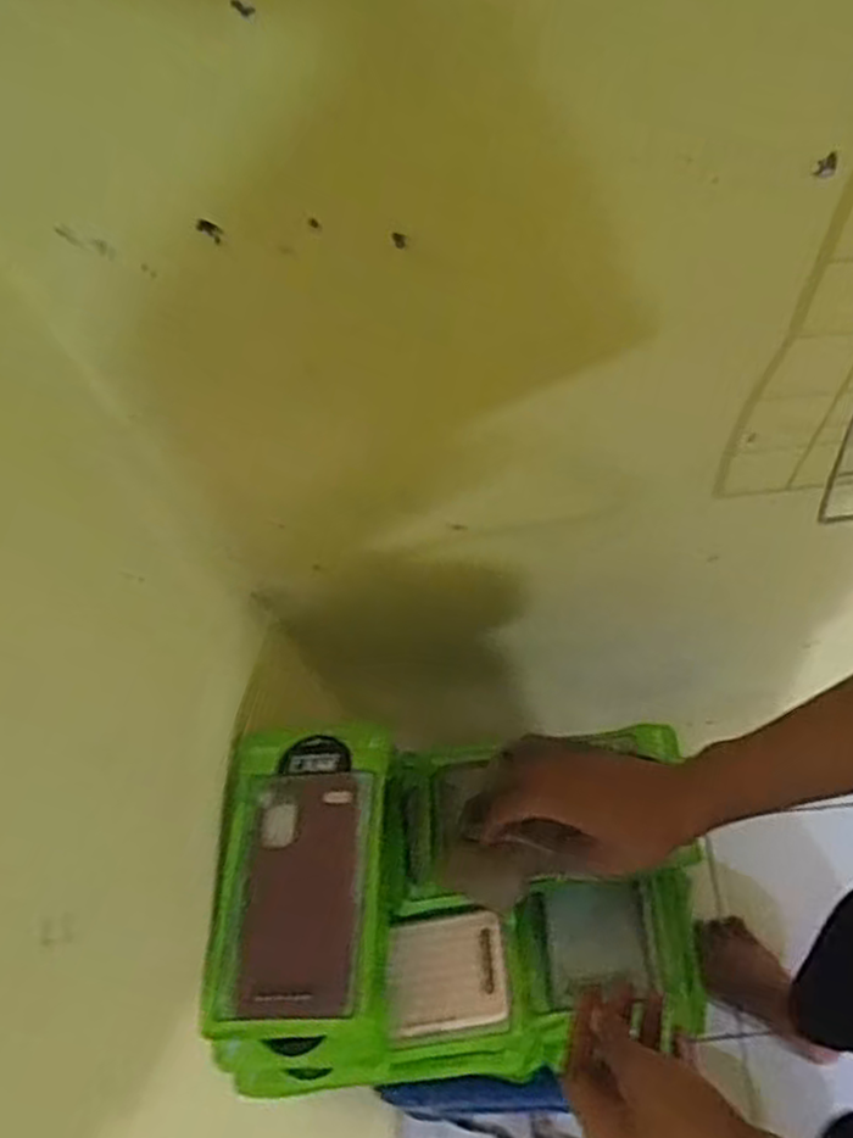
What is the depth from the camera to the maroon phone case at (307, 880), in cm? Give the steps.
Opposite edges: (312, 774), (292, 1018)
True span parallel to the image plane ≈ 17.2 cm
Apparent span = √((312 - 292)² + (1018 - 774)²) = 245 px
Focal length ≈ 900 px
Distance from the camera = focal length · true span / apparent span = 900 · 17.2 / 245 = 63.2 cm
